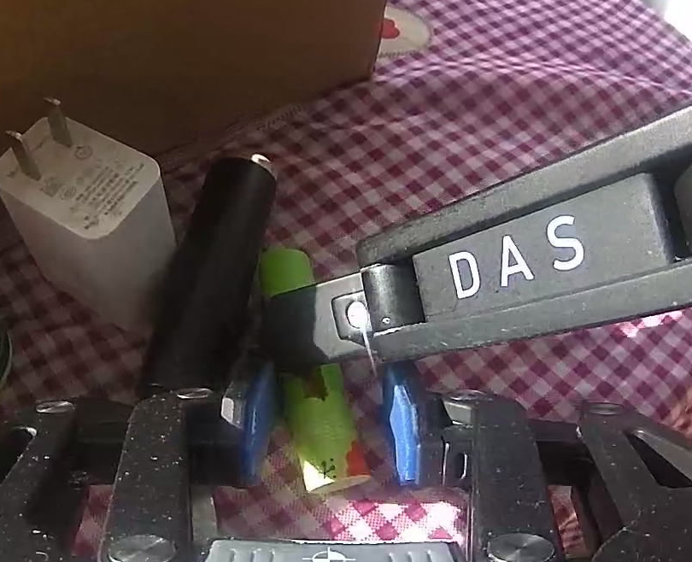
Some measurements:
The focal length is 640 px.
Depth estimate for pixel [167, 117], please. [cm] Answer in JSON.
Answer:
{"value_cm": 18.1}
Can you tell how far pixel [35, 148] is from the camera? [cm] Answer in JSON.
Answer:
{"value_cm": 13.8}
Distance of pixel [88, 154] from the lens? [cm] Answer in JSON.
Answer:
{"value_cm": 13.8}
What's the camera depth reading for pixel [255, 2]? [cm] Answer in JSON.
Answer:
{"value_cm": 16.5}
